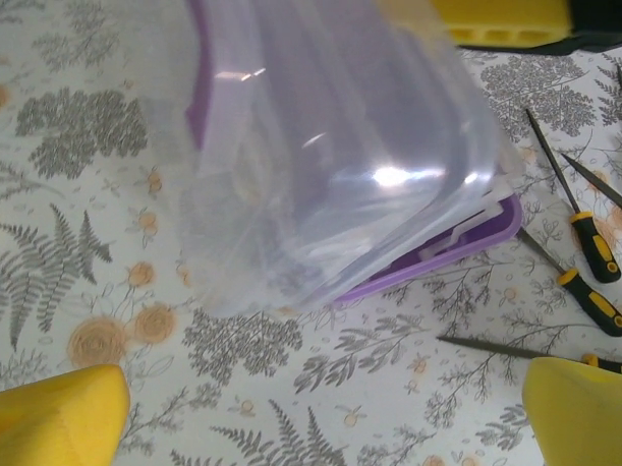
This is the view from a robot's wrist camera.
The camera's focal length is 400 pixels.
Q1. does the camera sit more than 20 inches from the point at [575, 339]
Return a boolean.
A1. false

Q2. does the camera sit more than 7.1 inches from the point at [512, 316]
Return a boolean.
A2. true

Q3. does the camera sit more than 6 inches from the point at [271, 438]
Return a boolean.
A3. true

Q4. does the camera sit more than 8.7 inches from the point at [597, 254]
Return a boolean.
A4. true

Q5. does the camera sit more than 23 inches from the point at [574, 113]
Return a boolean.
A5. false

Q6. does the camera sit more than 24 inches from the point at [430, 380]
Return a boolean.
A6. false

